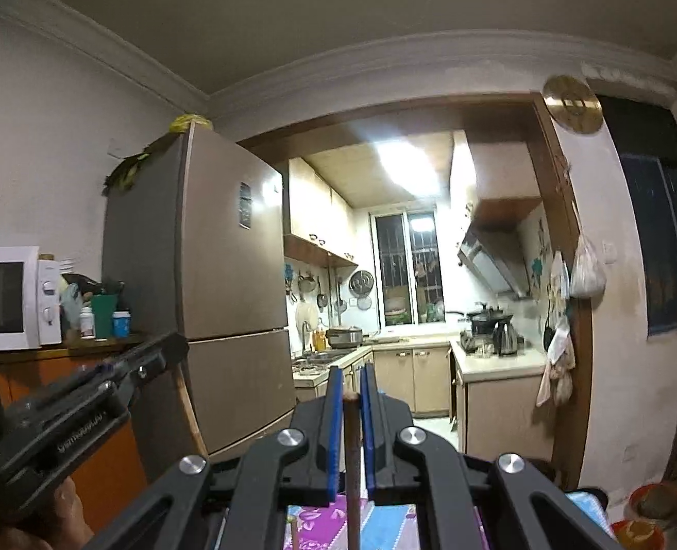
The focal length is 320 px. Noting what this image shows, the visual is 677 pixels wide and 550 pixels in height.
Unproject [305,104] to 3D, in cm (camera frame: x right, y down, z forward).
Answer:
(-18.4, -92.4, 153.2)

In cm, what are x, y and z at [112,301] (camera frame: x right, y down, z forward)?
(-71.3, 6.6, 80.5)

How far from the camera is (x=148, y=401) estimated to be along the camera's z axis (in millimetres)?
868

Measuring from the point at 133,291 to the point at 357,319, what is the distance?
9.149ft

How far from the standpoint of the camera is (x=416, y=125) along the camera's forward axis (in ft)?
4.916

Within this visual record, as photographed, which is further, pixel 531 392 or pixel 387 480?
pixel 531 392

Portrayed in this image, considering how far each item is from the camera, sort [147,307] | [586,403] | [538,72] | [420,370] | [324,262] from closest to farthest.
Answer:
[147,307], [586,403], [538,72], [420,370], [324,262]

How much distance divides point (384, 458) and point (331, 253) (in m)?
2.716

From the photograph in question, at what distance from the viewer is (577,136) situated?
1.089 meters

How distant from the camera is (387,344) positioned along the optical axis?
3.020 m

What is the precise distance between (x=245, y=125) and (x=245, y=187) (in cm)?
77.6

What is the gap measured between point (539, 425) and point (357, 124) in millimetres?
1831

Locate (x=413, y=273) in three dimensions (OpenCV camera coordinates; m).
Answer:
(0.858, -0.020, 3.540)

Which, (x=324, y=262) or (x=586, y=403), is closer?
(x=586, y=403)

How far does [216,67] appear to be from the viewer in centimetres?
143.1

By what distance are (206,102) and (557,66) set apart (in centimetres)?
209.9

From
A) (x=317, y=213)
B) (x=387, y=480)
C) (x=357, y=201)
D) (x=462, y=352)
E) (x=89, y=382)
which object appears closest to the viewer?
(x=387, y=480)

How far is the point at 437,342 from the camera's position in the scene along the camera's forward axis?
2829 mm

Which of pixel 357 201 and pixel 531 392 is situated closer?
pixel 531 392

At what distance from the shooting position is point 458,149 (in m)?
1.920

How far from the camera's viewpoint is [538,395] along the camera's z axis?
1232mm

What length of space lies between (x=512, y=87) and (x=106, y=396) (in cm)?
176.4

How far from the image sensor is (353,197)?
330.7cm
